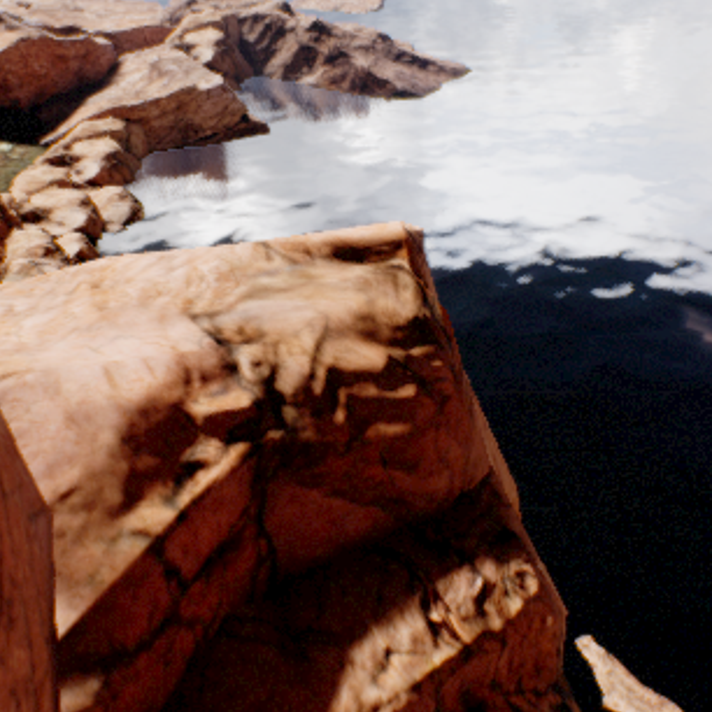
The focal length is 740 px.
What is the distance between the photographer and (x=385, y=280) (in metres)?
19.6

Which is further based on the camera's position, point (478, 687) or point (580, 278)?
point (580, 278)

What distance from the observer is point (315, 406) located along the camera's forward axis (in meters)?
16.1

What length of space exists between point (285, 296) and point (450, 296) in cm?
4151

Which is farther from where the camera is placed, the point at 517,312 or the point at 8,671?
the point at 517,312

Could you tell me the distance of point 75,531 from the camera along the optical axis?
12.3 meters

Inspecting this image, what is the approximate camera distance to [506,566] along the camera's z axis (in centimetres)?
1735

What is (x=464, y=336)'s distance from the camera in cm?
5378

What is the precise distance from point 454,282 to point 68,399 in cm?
4935

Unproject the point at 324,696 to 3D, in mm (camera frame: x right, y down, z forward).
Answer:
(-588, 5875, 14110)

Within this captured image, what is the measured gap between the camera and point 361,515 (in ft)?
54.9

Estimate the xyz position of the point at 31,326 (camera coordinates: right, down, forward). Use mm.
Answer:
(-7163, -705, 16216)

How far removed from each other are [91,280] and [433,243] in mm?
50788

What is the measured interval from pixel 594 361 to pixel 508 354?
5752 mm

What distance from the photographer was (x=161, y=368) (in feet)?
48.5

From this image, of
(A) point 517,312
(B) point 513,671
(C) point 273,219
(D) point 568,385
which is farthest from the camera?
(C) point 273,219

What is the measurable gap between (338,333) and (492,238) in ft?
174

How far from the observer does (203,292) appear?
58.8 feet

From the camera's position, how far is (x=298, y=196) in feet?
246

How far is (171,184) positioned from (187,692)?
230 feet

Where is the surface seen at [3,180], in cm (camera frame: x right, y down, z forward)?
(-3451, -1731, 6987)

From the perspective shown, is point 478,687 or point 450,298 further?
point 450,298

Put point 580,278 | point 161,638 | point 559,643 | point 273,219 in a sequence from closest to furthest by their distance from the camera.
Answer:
point 161,638
point 559,643
point 580,278
point 273,219
